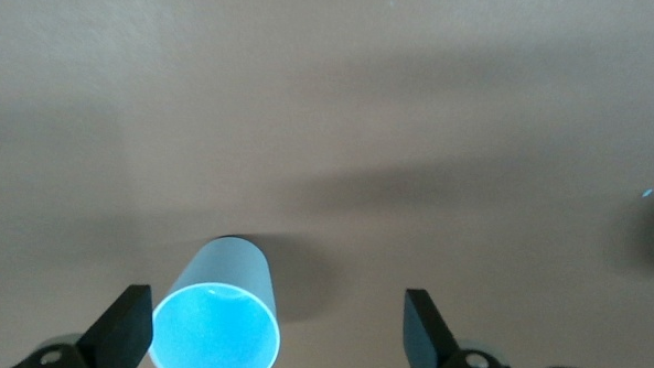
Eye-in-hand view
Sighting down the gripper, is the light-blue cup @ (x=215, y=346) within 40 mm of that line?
No
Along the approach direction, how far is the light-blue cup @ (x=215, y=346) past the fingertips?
110 mm
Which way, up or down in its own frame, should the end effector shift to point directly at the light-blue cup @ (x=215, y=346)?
Down
